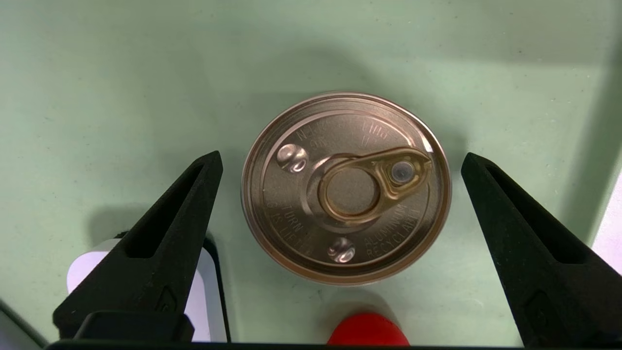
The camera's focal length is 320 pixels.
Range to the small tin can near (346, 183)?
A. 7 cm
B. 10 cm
B

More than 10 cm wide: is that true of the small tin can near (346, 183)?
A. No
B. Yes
A

